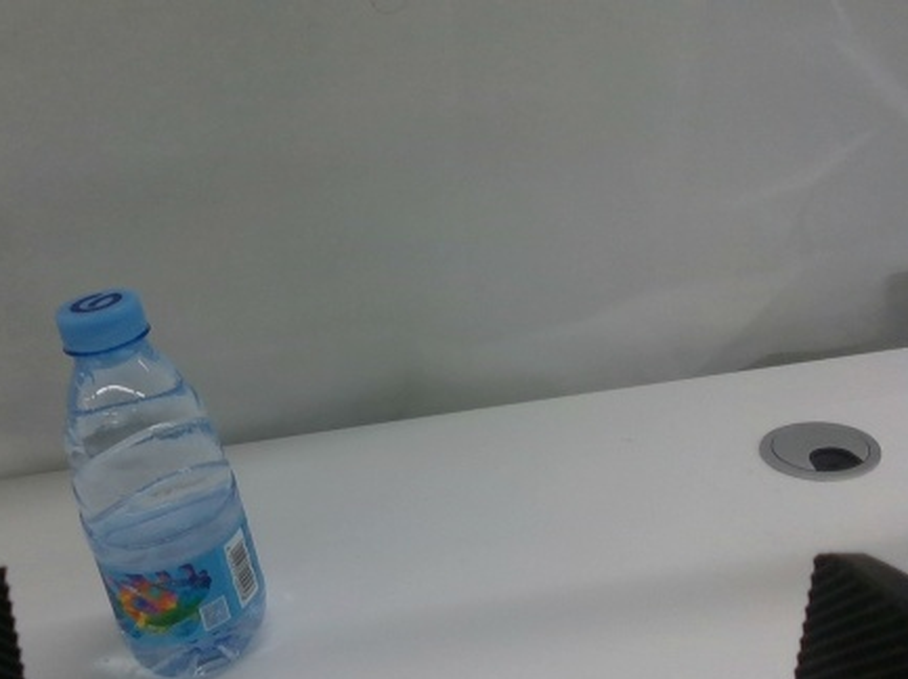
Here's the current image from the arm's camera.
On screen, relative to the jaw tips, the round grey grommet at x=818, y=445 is higher.
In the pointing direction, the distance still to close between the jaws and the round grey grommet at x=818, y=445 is 14.0 in.
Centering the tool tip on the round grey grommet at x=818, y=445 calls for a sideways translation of 8.7 in to the right.
